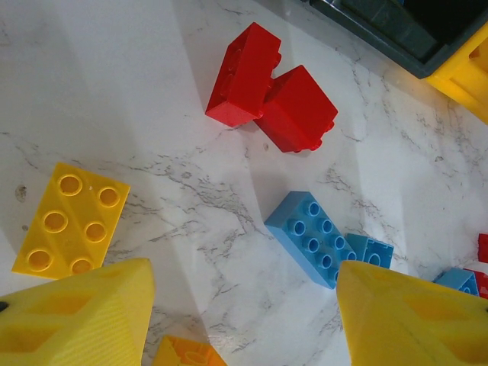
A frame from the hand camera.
To have a horizontal scan of the image reach the yellow lego @ (x=72, y=229) only after the blue lego @ (x=299, y=223), should it begin at the left or right edge? Answer: Right.
If the red lego @ (x=252, y=57) and the yellow lego @ (x=72, y=229) were accidentally swapped, on which side of the yellow lego @ (x=72, y=229) would the red lego @ (x=252, y=57) then be, right or left? Answer: Left.
